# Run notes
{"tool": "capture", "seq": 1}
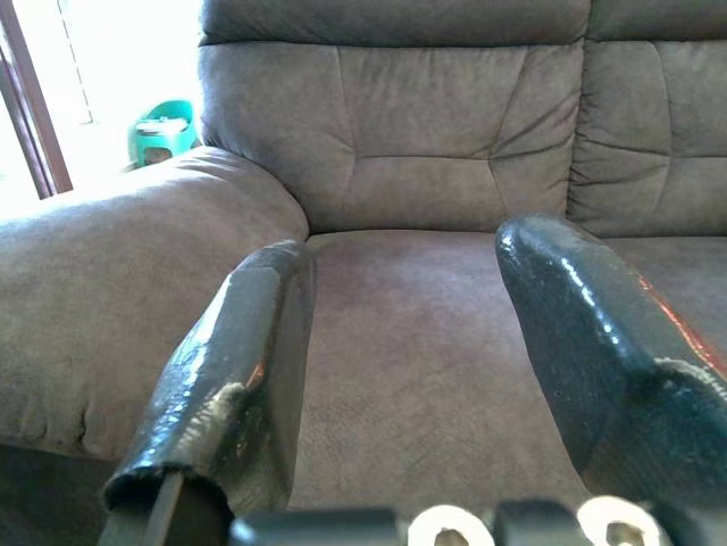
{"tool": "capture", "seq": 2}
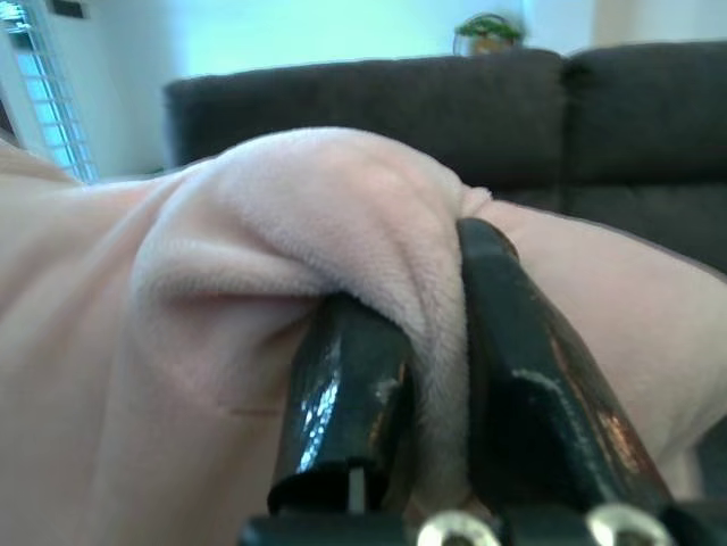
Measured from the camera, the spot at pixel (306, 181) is 7 centimeters away.
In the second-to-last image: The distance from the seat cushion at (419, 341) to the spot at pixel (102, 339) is 27 centimeters.
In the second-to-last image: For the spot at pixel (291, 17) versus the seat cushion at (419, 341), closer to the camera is the seat cushion at (419, 341).
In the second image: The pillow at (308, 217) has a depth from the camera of 7 centimeters.
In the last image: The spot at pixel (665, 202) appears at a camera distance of 75 centimeters.
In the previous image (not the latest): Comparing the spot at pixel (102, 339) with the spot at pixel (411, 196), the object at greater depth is the spot at pixel (411, 196).
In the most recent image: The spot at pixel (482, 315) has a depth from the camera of 6 centimeters.
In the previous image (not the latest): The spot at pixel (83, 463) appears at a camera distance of 35 centimeters.
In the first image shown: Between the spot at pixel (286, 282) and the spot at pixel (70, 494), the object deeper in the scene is the spot at pixel (70, 494).
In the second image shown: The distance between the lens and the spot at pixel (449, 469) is 6 centimeters.
